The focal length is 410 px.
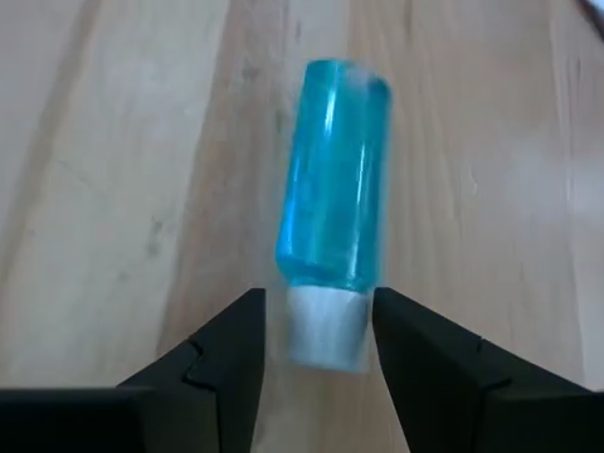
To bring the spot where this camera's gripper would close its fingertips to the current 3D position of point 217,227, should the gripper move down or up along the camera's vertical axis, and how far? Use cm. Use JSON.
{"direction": "up", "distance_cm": 2.0}

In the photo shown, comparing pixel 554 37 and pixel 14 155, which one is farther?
pixel 554 37

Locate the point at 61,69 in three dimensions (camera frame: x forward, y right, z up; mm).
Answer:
(126, -77, 50)

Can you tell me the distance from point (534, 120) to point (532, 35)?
0.046m

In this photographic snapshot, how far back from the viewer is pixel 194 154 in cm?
13.0

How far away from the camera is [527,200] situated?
0.524ft

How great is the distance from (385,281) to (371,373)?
29 mm

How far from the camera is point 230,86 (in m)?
0.141

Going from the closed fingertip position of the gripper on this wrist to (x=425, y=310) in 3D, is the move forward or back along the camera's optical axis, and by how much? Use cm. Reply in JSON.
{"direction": "back", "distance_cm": 1.9}

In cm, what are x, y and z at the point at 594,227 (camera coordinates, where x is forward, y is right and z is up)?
(16.5, 11.5, 0.0)

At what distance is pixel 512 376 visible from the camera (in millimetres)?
62

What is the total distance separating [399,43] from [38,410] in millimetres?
172

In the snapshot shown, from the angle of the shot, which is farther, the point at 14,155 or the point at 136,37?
the point at 136,37

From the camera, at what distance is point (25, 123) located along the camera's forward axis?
118 millimetres

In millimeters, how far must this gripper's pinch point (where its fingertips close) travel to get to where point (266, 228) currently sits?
32

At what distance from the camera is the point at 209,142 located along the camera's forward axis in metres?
0.132

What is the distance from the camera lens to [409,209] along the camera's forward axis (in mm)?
144

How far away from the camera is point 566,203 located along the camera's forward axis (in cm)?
16.4

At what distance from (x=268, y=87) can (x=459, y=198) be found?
0.080 meters

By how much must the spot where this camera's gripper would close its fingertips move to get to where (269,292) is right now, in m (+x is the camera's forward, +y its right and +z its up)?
(0.014, -0.014, 0.000)

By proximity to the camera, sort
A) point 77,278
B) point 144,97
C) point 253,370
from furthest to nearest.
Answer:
point 144,97, point 77,278, point 253,370

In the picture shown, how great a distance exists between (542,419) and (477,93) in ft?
0.491

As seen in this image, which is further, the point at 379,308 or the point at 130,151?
the point at 130,151

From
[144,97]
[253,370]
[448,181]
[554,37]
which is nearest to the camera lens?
[253,370]

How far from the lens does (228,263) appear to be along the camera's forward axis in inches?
4.82

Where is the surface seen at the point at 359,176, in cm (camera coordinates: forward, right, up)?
(11.5, 1.6, 1.4)

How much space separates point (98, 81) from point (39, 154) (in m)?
0.031
